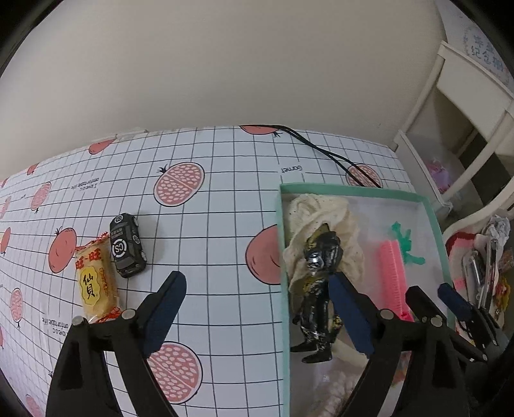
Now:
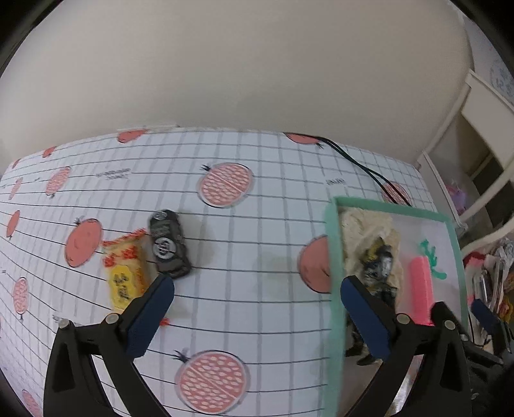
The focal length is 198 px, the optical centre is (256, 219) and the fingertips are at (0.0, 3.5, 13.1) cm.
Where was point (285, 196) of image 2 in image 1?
[235, 189]
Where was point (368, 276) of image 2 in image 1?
[309, 266]
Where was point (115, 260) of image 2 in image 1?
[84, 262]
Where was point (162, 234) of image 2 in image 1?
[117, 235]
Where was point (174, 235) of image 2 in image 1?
[128, 235]
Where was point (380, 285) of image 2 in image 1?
[324, 275]
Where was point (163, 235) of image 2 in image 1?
[119, 237]
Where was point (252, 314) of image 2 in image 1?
[201, 306]
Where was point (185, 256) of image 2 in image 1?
[139, 254]
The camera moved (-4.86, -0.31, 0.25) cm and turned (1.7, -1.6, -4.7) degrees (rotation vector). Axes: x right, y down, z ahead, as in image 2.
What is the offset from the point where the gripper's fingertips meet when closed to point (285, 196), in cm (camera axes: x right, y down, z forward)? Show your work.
In image 1: (235, 189)
Lens distortion: small
With the camera's turn undone = (235, 189) rotated by (-1.7, 1.6, 4.7) degrees = (243, 194)
Disparity in x = 243 - 285 = -42 px
Pixels from centre = 243 - 256 = -13 px
Depth = (focal length * move right - pixels from centre * move ahead) / disparity = (198 * (-4.86) - (-13) * 0.25) / (-42) = (-962.28 - (-3.25)) / (-42) = -959.03 / (-42) = 22.8 cm
Right of the camera = (x - centre x) * depth / focal length = (285 - 256) * 22.8 / 198 = 3.3 cm
Down from the camera = (y - centre y) * depth / focal length = (196 - 219) * 22.8 / 198 = -2.6 cm
Offset = (right, down, depth) - fingertips = (3.3, -2.6, 22.8) - (0.0, 3.5, 13.1) = (3.3, -6.1, 9.7) cm
Would closing now pinch that exact spot? no
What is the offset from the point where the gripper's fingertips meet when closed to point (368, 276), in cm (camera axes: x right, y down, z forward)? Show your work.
In image 1: (309, 266)
Lens distortion: too large to triangulate
Depth by eye ~ 13.5 cm
Right of the camera ~ 8.9 cm
Down from the camera ~ 4.5 cm
Offset = (right, down, depth) - fingertips = (8.9, 4.5, 13.5) - (0.0, 3.5, 13.1) = (8.9, 1.0, 0.4) cm
Would closing now pinch that exact spot? no
